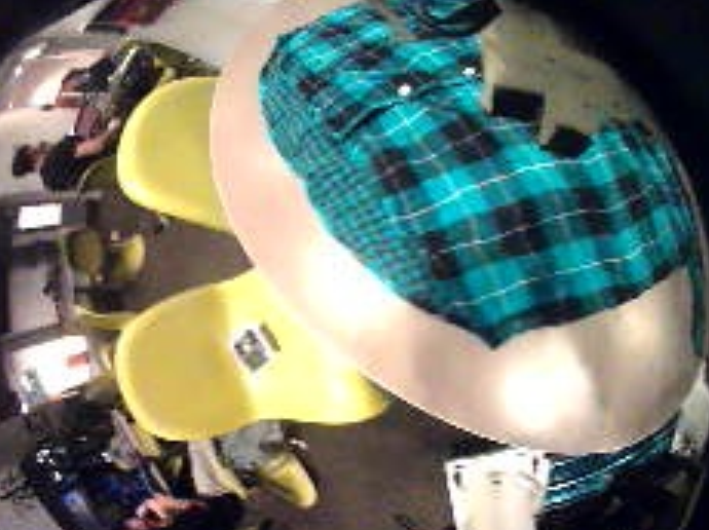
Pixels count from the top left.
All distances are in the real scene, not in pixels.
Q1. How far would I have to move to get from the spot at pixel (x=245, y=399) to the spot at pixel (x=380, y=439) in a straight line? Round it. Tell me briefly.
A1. Looks like 73 centimeters.

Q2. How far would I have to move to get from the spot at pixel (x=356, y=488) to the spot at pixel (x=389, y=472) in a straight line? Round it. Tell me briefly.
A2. Looks like 27 centimeters.

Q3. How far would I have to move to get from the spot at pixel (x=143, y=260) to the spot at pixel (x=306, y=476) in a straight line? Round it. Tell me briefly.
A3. Looks like 256 centimeters.

